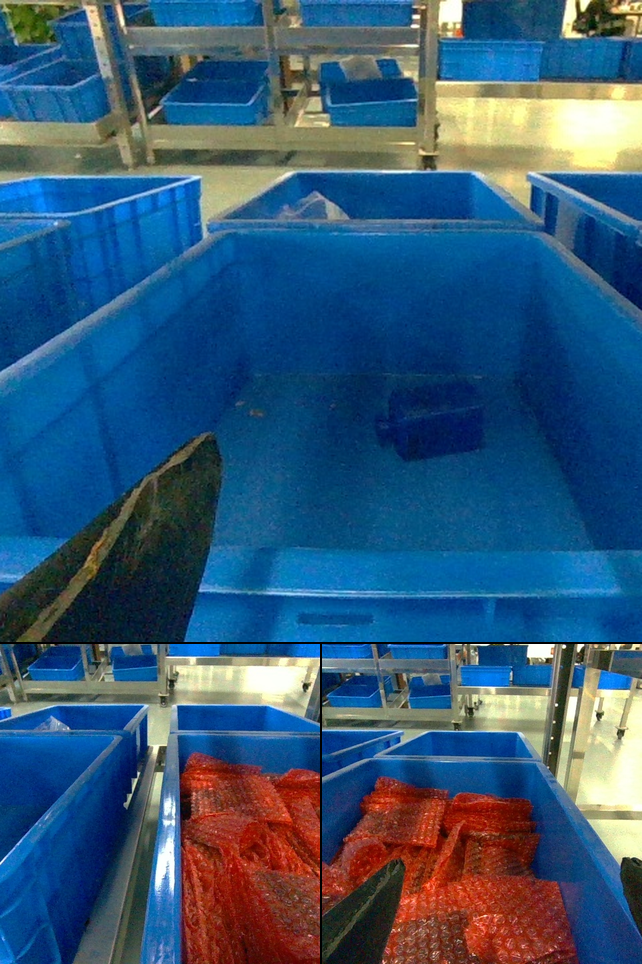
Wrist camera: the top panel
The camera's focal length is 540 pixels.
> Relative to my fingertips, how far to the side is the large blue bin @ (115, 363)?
166 mm to the left
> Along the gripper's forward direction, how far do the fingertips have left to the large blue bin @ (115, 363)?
around 182 mm
